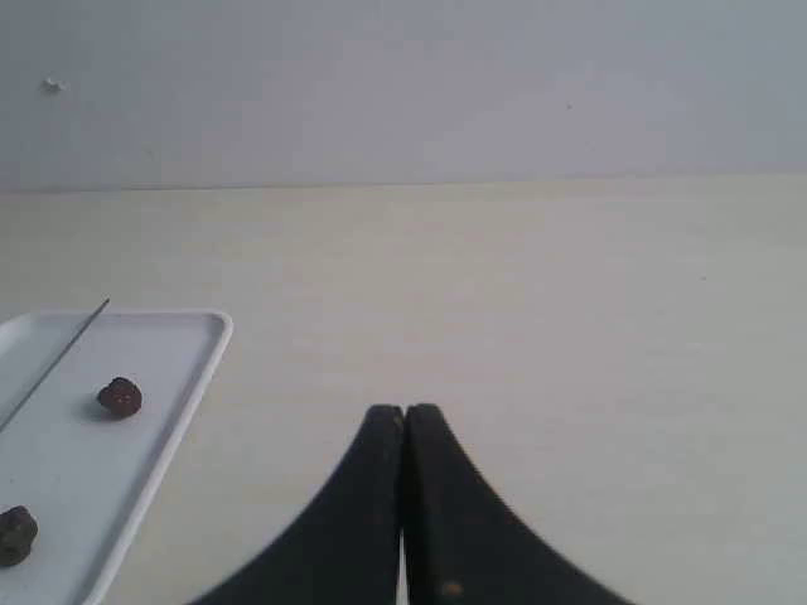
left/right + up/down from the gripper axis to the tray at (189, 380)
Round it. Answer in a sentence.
Shift 6 inches left and 6 inches down.
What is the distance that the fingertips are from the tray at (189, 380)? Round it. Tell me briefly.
Approximately 13 inches.
